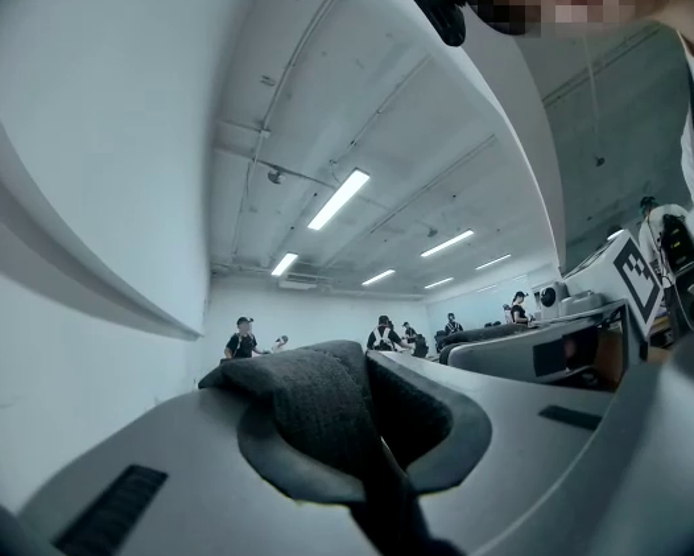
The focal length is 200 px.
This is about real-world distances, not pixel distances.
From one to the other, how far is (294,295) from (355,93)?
560.3 cm

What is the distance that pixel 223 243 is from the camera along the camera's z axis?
3.743 metres

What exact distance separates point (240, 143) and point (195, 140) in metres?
0.763

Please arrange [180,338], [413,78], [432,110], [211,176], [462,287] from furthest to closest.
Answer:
[462,287] > [180,338] > [211,176] > [432,110] > [413,78]

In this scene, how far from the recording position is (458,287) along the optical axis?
267.02 inches

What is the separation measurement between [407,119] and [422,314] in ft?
24.459

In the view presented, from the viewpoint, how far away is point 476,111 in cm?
167.3

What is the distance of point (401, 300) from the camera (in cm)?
787.0

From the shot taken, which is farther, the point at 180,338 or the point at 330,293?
the point at 330,293

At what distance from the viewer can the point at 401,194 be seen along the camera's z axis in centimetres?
332.5

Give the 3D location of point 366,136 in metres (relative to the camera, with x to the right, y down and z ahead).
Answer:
(0.224, -1.741, 2.109)

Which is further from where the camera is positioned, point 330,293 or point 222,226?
point 330,293

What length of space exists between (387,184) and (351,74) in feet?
6.116

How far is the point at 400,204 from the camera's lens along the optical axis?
11.750ft

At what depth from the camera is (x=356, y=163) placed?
99.39 inches

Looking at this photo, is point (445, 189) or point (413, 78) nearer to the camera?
point (413, 78)

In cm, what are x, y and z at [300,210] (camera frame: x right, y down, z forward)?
(-83.1, -117.1, 333.9)

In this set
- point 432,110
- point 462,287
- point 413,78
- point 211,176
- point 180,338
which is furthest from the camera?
point 462,287

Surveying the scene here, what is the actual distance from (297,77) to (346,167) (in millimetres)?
1382

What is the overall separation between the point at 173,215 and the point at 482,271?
813.8cm

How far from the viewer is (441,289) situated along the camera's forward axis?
705.0cm

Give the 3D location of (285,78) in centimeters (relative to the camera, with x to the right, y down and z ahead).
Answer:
(-53.9, -163.6, 116.8)

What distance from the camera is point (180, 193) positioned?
113.3 centimetres
